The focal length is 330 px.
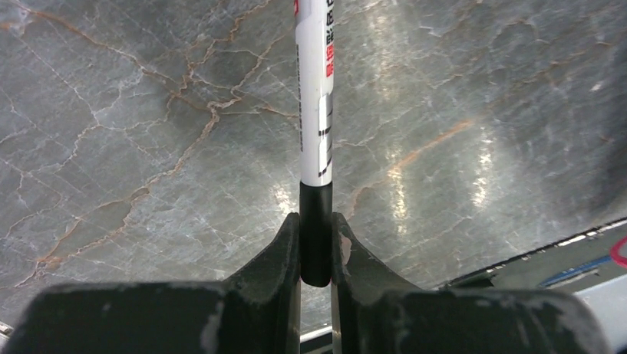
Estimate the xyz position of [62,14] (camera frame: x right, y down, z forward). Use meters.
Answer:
(-0.084, -0.055, 0.113)

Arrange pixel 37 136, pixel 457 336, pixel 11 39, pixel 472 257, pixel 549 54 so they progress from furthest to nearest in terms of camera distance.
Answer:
1. pixel 472 257
2. pixel 549 54
3. pixel 37 136
4. pixel 11 39
5. pixel 457 336

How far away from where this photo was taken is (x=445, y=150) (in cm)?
19.1

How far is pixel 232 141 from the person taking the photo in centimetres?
15.6

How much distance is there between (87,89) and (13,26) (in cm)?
2.6

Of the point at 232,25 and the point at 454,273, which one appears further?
the point at 454,273

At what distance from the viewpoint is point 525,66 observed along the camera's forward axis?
0.549ft

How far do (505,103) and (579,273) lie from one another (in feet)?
0.898

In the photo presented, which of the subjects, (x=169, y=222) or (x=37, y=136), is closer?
(x=37, y=136)

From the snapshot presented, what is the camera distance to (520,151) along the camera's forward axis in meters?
0.206

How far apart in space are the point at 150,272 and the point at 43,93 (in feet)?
0.371

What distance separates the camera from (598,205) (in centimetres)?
26.9

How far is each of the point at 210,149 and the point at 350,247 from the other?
0.088 m

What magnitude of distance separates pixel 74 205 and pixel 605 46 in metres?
0.281

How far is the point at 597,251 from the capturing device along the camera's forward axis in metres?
0.324

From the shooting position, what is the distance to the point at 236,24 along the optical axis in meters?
0.126

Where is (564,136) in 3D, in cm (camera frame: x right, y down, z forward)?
(16.1, -2.6, 20.7)

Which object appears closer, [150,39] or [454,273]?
[150,39]

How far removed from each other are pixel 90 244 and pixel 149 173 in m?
0.057

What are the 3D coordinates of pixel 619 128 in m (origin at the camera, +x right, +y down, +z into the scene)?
(0.205, -0.033, 0.215)

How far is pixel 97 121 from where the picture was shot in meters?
0.137

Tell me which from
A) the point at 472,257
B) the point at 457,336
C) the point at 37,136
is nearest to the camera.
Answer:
the point at 457,336

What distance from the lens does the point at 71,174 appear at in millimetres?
148
